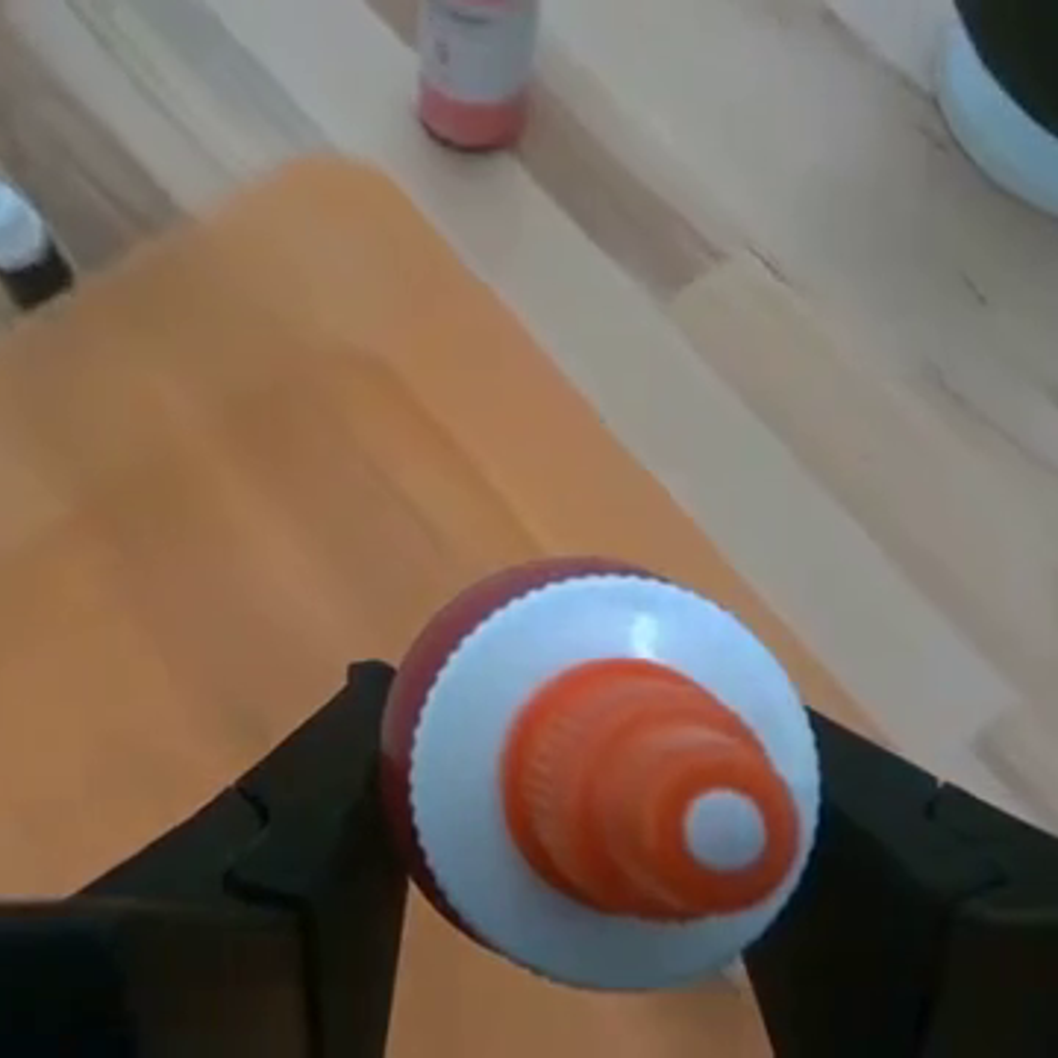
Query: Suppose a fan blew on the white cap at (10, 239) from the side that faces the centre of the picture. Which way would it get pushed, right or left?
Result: Left
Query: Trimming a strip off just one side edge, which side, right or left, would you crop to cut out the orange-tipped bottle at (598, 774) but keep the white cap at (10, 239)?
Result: Right
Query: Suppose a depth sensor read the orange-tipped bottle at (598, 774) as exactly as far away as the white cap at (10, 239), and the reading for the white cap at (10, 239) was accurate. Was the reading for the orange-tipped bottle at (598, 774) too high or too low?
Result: Too high
